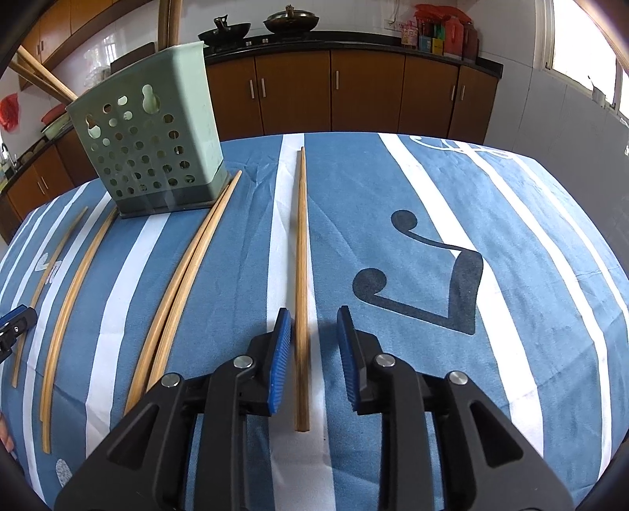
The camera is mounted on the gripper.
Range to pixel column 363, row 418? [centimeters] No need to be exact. 9 cm
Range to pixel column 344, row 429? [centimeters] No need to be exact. 9 cm
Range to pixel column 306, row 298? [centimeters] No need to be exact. 14 cm
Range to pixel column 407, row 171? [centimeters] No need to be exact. 23 cm
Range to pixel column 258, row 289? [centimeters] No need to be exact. 14 cm
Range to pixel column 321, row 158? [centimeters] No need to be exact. 25 cm
